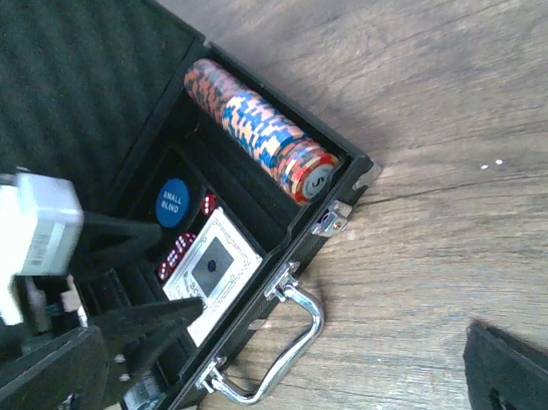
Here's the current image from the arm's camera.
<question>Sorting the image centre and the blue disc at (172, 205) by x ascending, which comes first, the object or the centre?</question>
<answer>The object</answer>
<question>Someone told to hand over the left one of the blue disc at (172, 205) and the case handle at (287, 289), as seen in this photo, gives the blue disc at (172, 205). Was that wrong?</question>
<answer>No</answer>
